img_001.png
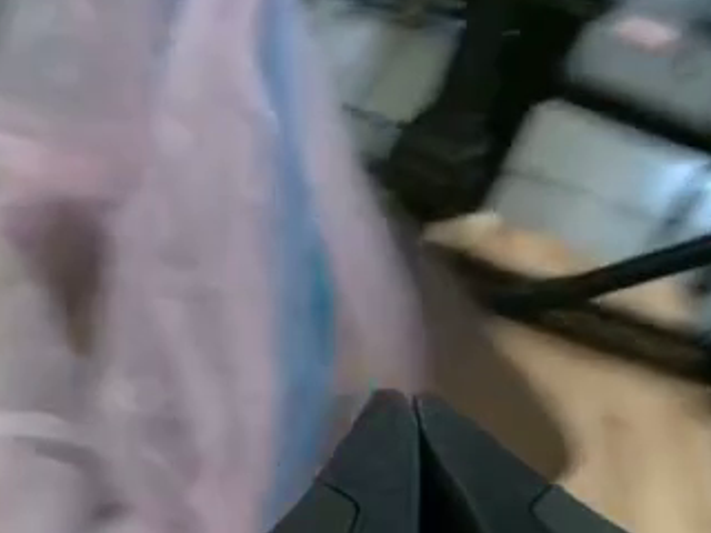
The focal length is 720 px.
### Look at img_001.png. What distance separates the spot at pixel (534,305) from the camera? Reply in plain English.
From where the picture was taken, the spot at pixel (534,305) is about 0.729m away.

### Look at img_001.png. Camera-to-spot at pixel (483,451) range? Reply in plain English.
Looking through the camera, the spot at pixel (483,451) is about 0.082m away.

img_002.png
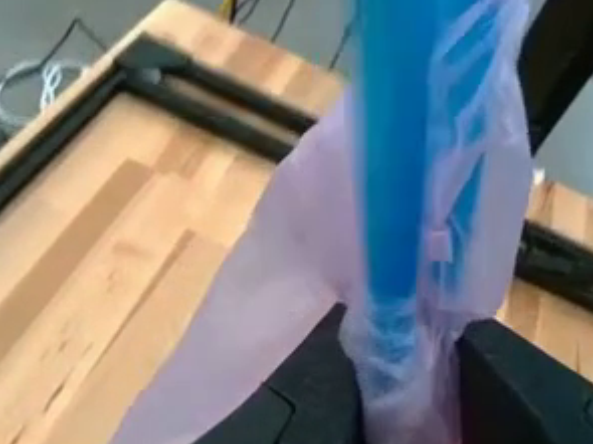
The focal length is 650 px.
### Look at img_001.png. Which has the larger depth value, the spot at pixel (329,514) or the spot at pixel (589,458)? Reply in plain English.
Of the two, the spot at pixel (329,514) and the spot at pixel (589,458), the farther is the spot at pixel (589,458).

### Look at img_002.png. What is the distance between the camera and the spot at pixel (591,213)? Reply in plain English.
From where the picture was taken, the spot at pixel (591,213) is about 0.781m away.

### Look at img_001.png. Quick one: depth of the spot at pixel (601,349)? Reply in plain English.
Along the camera's viewing axis, the spot at pixel (601,349) is 0.745m out.

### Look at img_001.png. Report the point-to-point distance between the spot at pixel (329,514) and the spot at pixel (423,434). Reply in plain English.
The distance separating the spot at pixel (329,514) and the spot at pixel (423,434) is roughly 0.025m.

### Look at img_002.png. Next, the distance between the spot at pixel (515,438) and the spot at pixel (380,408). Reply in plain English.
Straight-line distance, the spot at pixel (515,438) to the spot at pixel (380,408): 0.018m.

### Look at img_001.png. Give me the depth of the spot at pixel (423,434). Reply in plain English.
The camera sees the spot at pixel (423,434) at a depth of 0.089m.

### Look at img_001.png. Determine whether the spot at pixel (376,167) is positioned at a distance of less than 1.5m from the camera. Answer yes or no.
Yes.

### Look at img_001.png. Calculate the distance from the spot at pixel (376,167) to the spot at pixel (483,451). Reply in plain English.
The 3D distance between the spot at pixel (376,167) and the spot at pixel (483,451) comes to 0.601m.

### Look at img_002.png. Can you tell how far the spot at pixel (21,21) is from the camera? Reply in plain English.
Measured from the camera, the spot at pixel (21,21) is 1.886m away.

